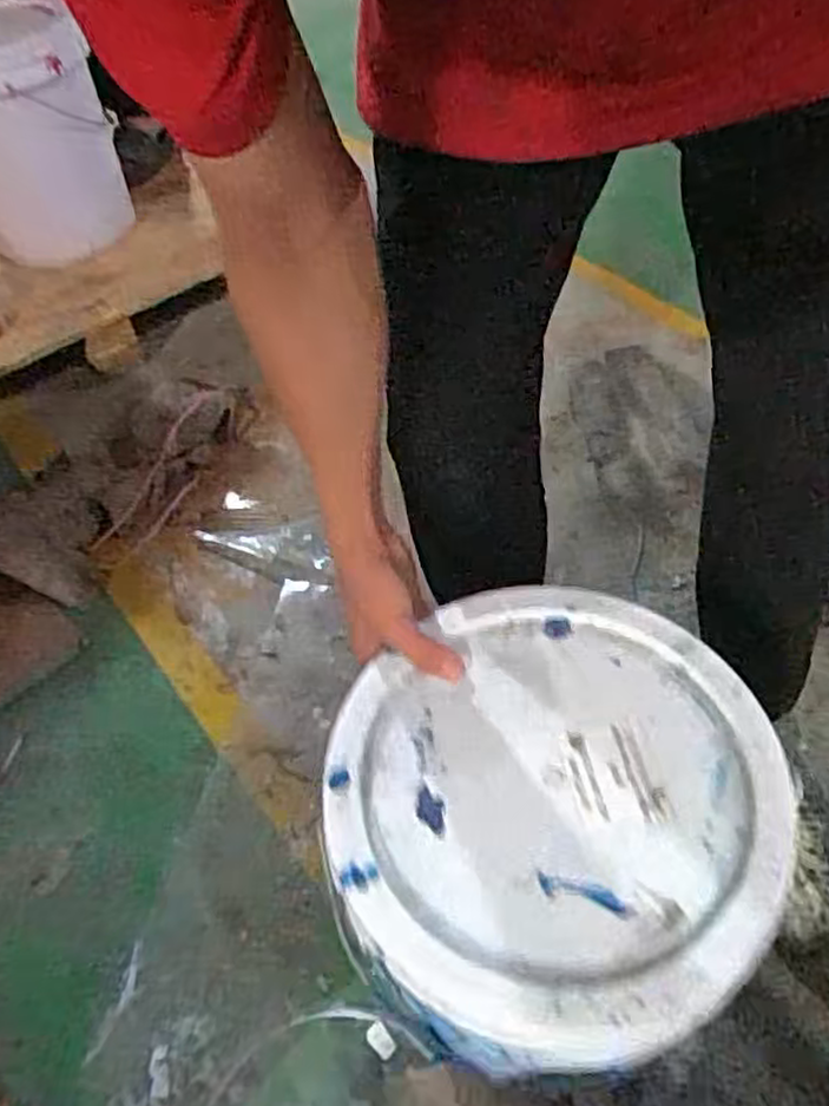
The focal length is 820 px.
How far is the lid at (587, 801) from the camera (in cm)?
54.8
